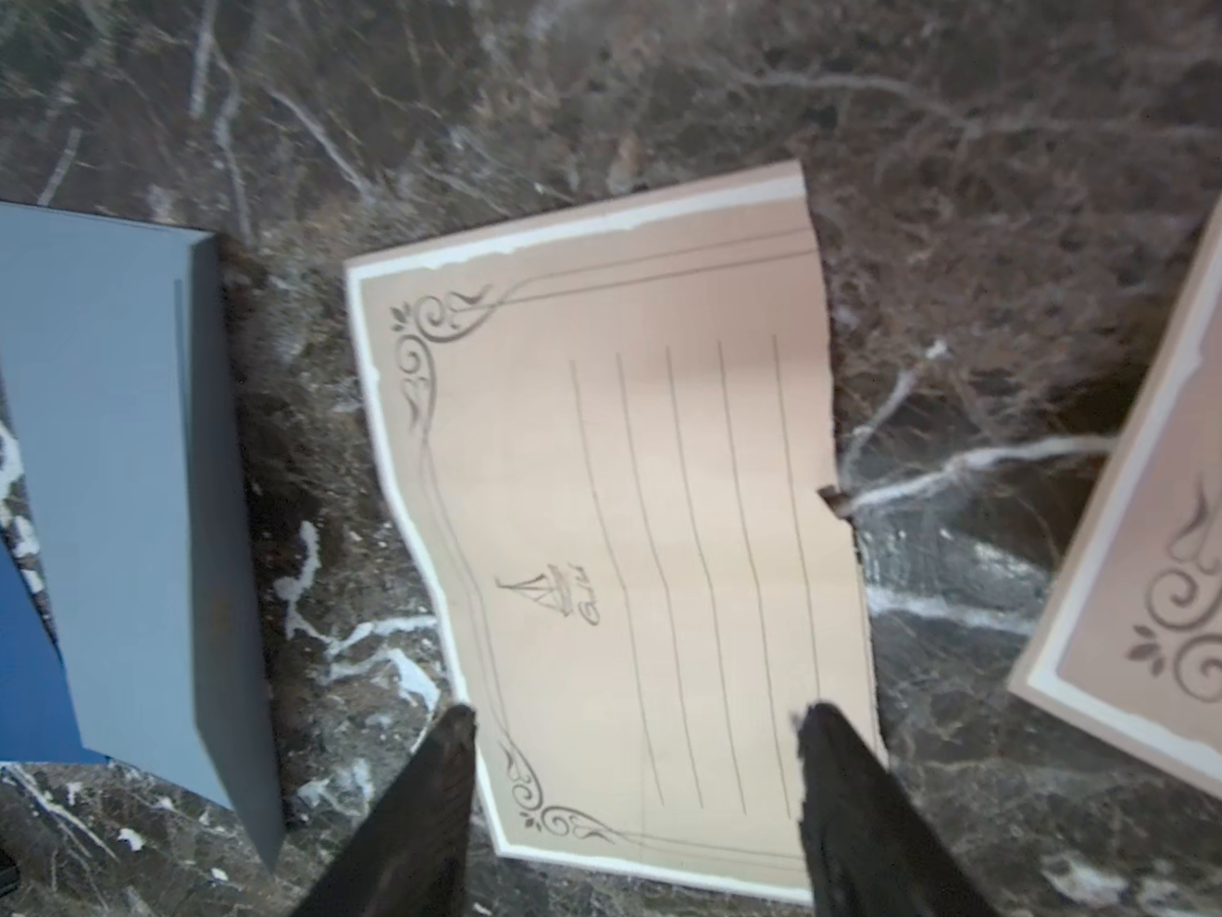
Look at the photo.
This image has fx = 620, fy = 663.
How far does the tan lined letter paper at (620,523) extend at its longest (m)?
0.185 m
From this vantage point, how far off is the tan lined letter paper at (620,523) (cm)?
16.3 cm
